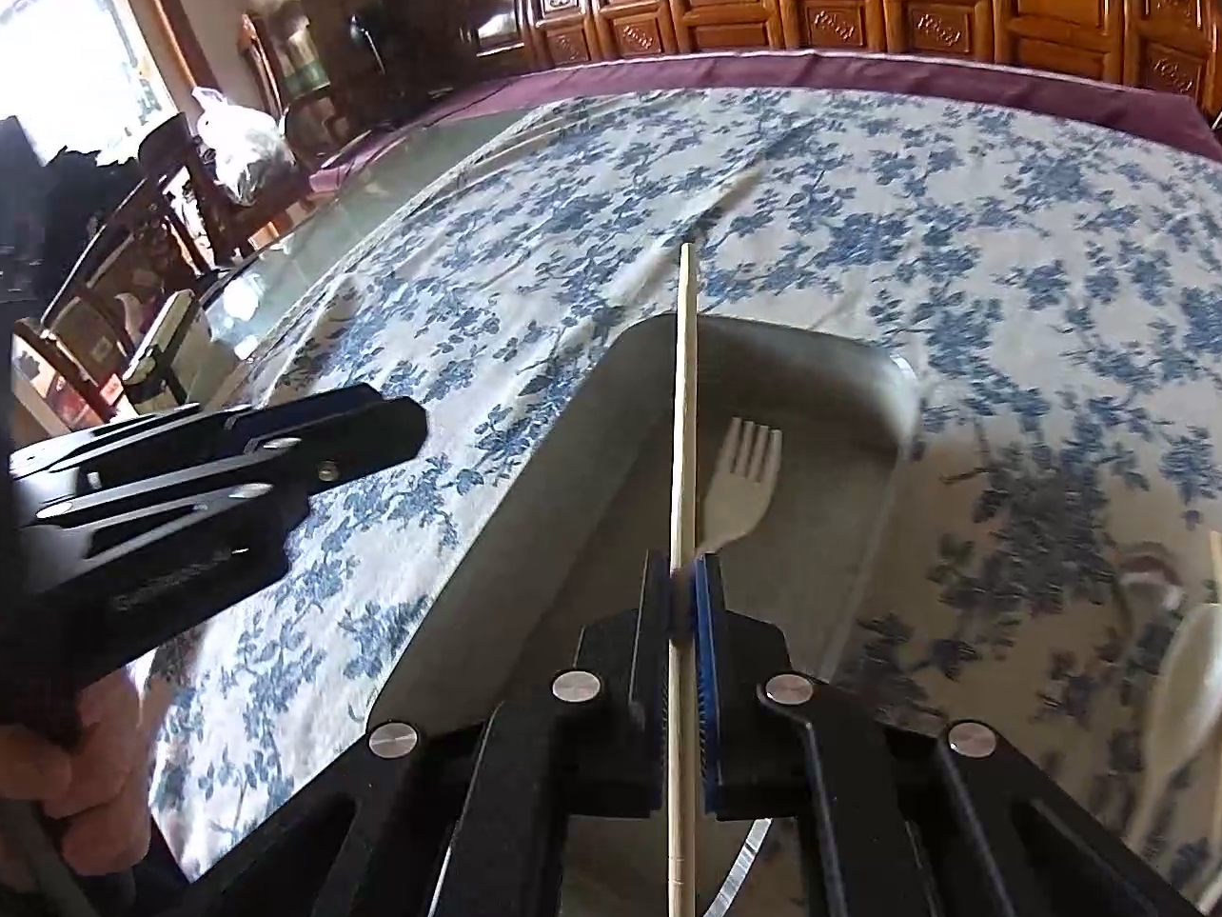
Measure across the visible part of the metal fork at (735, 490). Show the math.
True size ≈ 2.4 cm
Edge pixels: (711, 482), (769, 501)
Size in pixels = sqrt((769 - 711)^2 + (501 - 482)^2) = 61 px
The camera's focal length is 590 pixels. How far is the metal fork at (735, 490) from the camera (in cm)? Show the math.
Distance = focal length * true size / size in pixels = 590 * 2.4 / 61 = 23.2 cm
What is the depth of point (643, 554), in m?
0.23
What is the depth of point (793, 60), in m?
0.92
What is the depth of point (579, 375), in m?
0.31
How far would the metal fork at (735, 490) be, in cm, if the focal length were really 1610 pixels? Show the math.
Distance = focal length * true size / size in pixels = 1610 * 2.4 / 61 = 63.3 cm
